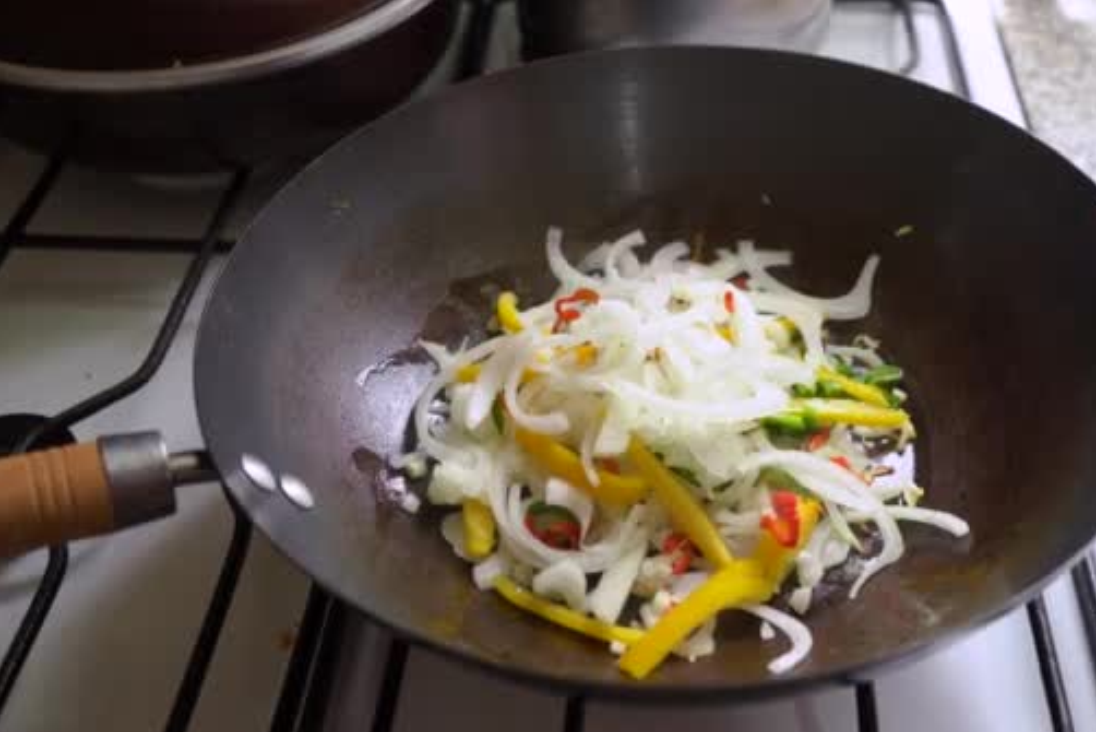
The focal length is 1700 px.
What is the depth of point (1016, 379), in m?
0.57
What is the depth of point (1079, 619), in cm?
52.3
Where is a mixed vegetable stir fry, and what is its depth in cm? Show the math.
Location: (666, 449)
Edge pixels: (409, 453), (968, 527)
Size in the image = sqrt((968 - 409)^2 + (527 - 453)^2) = 564 px
Actual size: about 18.2 cm
Distance = focal length * actual size / size in the image = 1700 * 18.2 / 564 = 54.9 cm
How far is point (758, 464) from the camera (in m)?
0.55
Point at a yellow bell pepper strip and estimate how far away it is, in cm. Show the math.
Location: (566, 615)
Edge pixels: (494, 586), (638, 641)
Size in the image = sqrt((638 - 494)^2 + (641 - 586)^2) = 154 px
Actual size: about 4.6 cm
Distance = focal length * actual size / size in the image = 1700 * 4.6 / 154 = 50.8 cm
